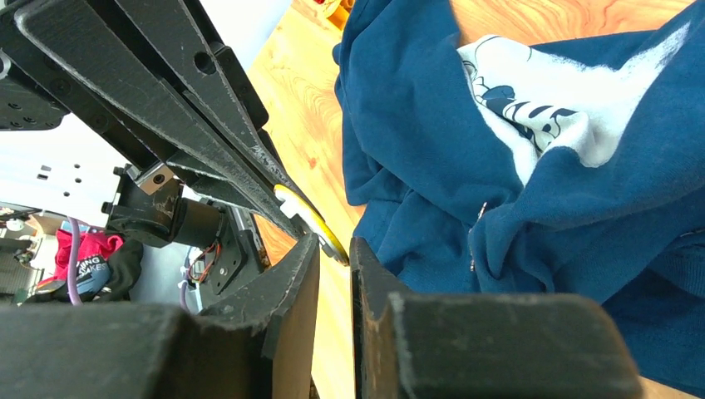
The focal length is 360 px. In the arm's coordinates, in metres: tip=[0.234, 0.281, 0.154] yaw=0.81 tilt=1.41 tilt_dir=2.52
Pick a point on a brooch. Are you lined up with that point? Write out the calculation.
Brooch: pixel (308, 218)
Where the gripper would land if it went straight down: (462, 289)
Offset right in the image: about -0.005 m
Offset up in the image: about 0.009 m
Image right, in the arm's axes = (cos(yaw), sin(yaw)) = (cos(0.81), sin(0.81)) = (0.689, 0.724)
Image up, in the arm's axes = (-sin(yaw), cos(yaw)) = (-0.724, 0.689)
Move = offset right * image right + offset up * image up = -0.005 * (0.689, 0.724) + 0.009 * (-0.724, 0.689) = (-0.010, 0.003) m
Target = tip + move = (0.234, 0.281) + (-0.010, 0.003) = (0.224, 0.284) m
Length of the move = sqrt((-0.010)^2 + 0.003^2) = 0.010 m
Lined up (within 0.02 m)? 0.010 < 0.02, so yes
